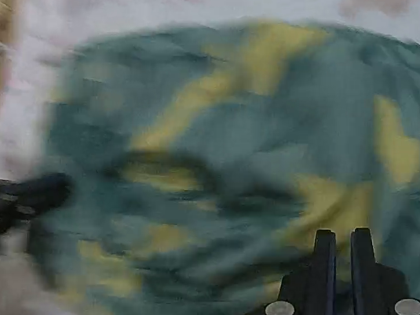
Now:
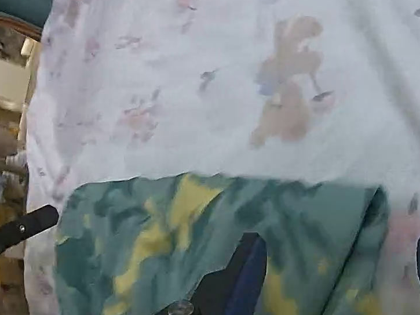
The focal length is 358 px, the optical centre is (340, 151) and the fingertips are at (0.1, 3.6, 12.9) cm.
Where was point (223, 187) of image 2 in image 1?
[329, 30]
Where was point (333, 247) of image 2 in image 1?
out of view
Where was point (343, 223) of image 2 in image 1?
out of view
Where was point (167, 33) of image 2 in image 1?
out of view
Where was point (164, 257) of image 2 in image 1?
[227, 105]
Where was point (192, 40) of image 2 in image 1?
out of view
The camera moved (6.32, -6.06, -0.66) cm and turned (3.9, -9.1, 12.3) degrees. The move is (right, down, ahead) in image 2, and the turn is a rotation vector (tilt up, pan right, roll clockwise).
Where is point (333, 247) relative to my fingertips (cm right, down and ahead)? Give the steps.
Same point in image 1: out of view, so can't triangulate
Estimated depth ≈ 14.3 cm
Right of the camera = (x - centre x) · depth / focal length = (333 - 340) · 14.3 / 358 = -0.3 cm
Down from the camera = (y - centre y) · depth / focal length = (247 - 151) · 14.3 / 358 = 3.8 cm
Offset = (right, down, depth) - fingertips = (-0.3, 3.8, 14.3) - (0.1, 3.6, 12.9) = (-0.4, 0.2, 1.4) cm
Between the fingers? maybe
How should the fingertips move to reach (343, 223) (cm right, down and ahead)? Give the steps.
Same point in image 1: out of view, so can't triangulate
Estimated depth ≈ 14.5 cm
Right of the camera = (x - centre x) · depth / focal length = (343 - 340) · 14.5 / 358 = 0.1 cm
Down from the camera = (y - centre y) · depth / focal length = (223 - 151) · 14.5 / 358 = 2.9 cm
Offset = (right, down, depth) - fingertips = (0.1, 2.9, 14.5) - (0.1, 3.6, 12.9) = (0.0, -0.7, 1.6) cm
Between the fingers? no
